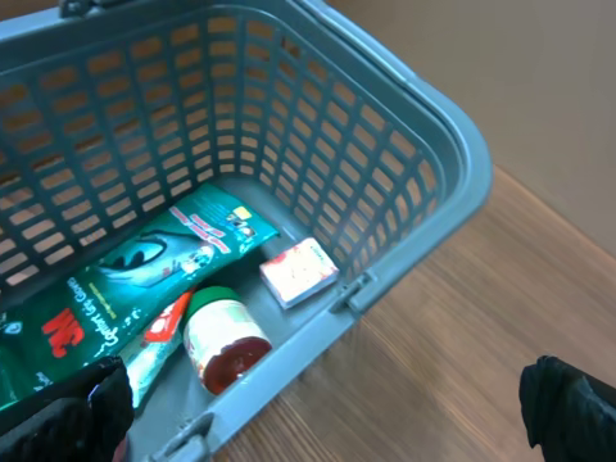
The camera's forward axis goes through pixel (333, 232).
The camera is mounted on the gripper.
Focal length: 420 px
Vector, fingertips to the green-lidded jar, camera axes x forward, y left, z up, inches.
(9.7, 3.4, -2.2)
